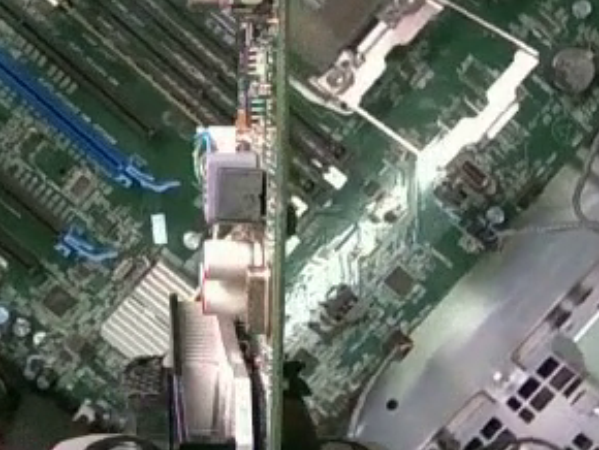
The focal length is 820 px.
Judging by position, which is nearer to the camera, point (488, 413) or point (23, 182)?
point (23, 182)

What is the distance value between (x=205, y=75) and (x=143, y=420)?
25.1 centimetres

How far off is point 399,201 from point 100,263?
14.1cm

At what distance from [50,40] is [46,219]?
3.14 inches

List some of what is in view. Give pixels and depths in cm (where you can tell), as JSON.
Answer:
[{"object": "motherboard", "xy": [418, 248], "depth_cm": 39.4}, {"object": "gpu", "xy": [253, 269]}]

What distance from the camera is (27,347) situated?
1.208 feet

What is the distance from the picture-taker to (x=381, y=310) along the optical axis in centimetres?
39.7

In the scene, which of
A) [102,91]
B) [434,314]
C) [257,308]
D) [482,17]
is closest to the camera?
[257,308]

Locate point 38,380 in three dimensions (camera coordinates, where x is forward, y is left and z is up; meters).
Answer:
(0.361, 0.118, -0.071)

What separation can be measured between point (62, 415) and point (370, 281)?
0.500ft

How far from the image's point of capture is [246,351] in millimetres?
137

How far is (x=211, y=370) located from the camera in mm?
137

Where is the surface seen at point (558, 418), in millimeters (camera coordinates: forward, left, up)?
(393, -113, -85)

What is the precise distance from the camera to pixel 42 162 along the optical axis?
35.3 centimetres

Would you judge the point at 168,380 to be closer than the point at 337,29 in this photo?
Yes

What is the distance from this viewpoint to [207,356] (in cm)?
13.9

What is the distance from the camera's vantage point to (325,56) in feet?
1.197

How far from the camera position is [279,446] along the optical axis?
0.118 meters
